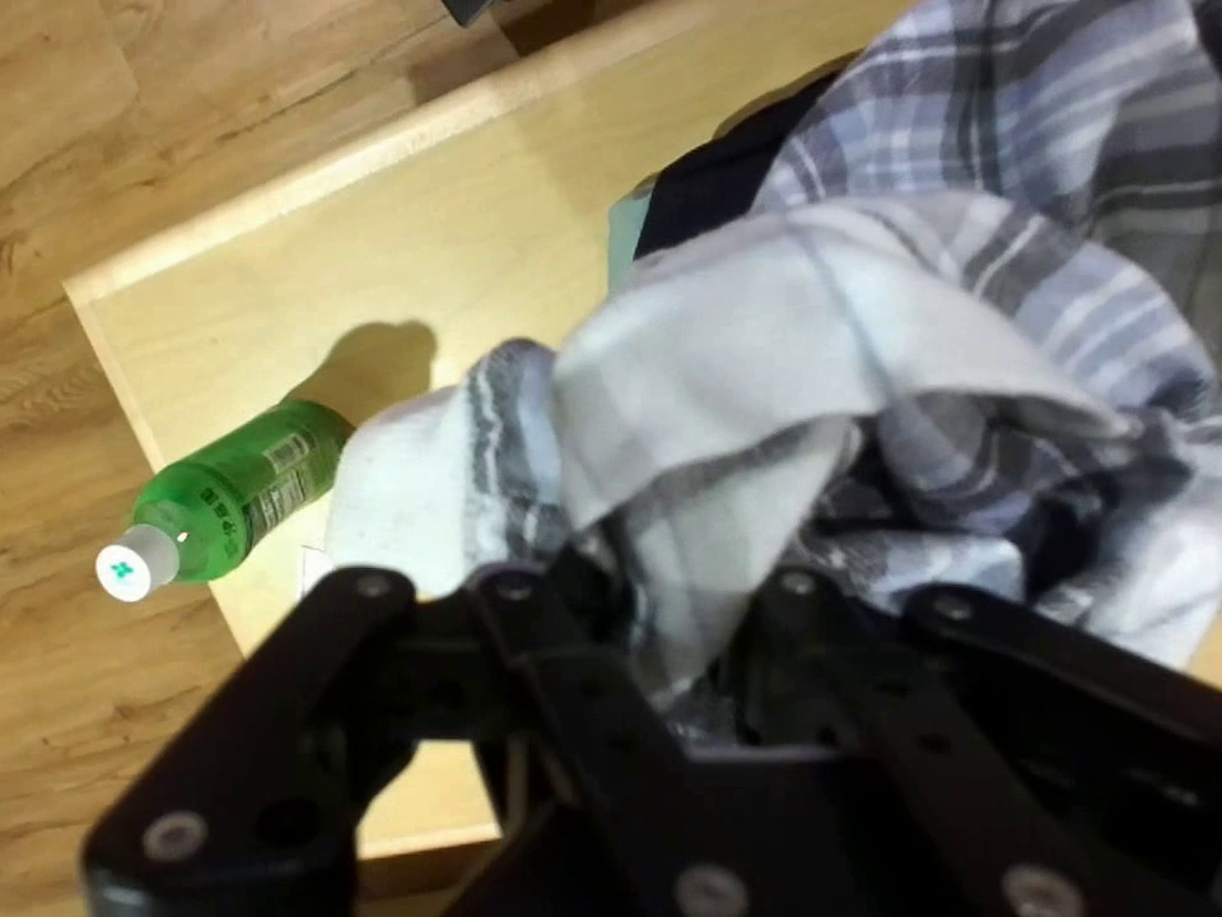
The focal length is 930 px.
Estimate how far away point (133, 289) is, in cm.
63.5
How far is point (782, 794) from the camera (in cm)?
9.1
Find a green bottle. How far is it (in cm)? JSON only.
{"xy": [239, 485], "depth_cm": 50.5}
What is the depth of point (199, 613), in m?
1.25
